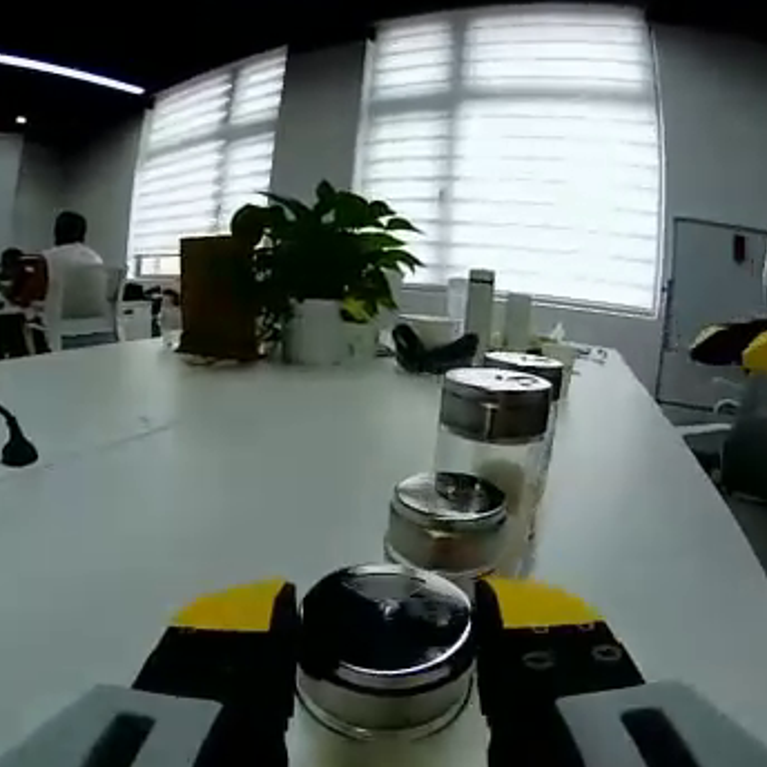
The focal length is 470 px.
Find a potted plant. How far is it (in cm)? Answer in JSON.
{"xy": [326, 255], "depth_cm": 87.6}
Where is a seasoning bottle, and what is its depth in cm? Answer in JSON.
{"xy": [447, 516], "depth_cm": 15.2}
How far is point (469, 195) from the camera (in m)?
2.33
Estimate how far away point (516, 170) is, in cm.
220.6
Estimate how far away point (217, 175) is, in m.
3.12
